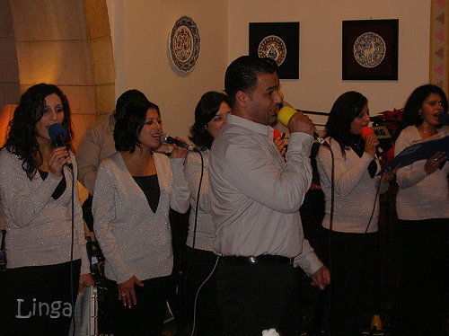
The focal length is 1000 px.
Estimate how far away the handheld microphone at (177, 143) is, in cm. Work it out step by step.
Edges: (160, 140), (198, 149)
Real size parallel to the image plane ≈ 19.0 cm
Size in the image = √((198 - 160)² + (149 - 140)²) = 39 px
Distance from the camera = focal length · real size / size in the image = 1000 · 19.0 / 39 = 487.2 cm
